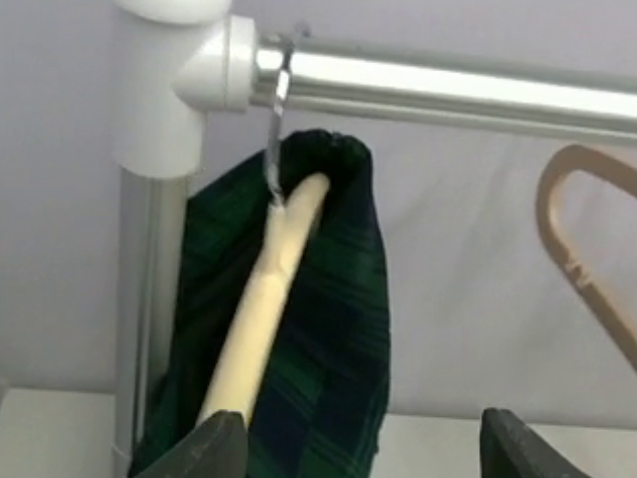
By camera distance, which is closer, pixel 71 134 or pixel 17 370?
pixel 71 134

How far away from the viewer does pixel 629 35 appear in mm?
523

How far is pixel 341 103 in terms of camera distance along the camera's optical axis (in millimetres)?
239

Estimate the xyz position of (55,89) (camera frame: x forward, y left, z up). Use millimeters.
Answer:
(558, 177, 100)

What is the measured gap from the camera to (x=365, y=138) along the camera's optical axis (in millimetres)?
578

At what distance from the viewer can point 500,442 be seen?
0.407ft

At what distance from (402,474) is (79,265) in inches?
14.03

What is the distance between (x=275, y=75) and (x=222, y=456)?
131 mm

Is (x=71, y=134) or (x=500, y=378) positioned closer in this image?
(x=71, y=134)

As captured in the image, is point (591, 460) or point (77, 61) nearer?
point (77, 61)

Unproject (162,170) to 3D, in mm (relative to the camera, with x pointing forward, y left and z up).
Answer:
(238, 46, 20)

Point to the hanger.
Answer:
(261, 299)

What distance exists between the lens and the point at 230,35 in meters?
0.22

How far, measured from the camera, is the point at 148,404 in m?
0.30

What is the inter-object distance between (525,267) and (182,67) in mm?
499

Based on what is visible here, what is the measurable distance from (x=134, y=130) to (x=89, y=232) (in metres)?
0.43

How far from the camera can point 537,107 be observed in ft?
0.81

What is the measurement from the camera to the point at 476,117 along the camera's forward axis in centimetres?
24.7
